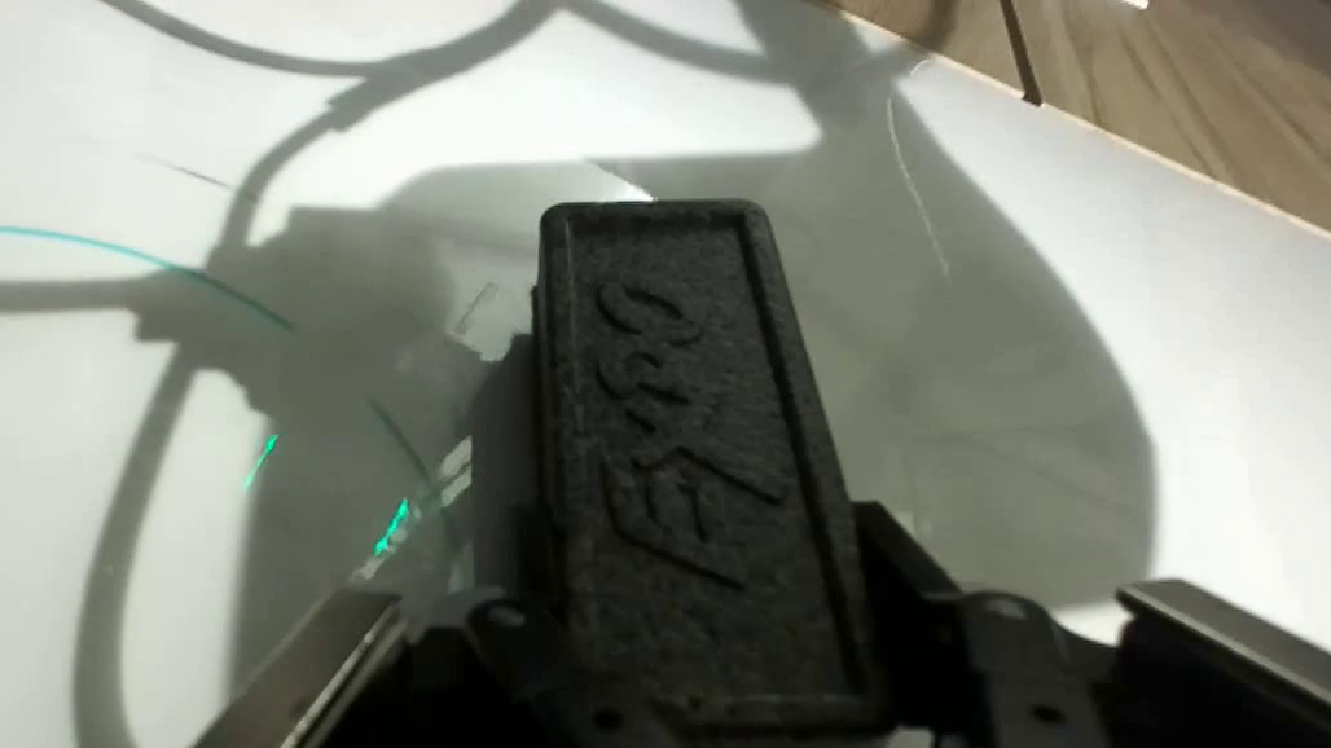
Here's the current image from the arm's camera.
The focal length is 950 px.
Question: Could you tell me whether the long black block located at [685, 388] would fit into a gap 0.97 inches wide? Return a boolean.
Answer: False

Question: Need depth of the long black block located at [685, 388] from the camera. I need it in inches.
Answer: 7

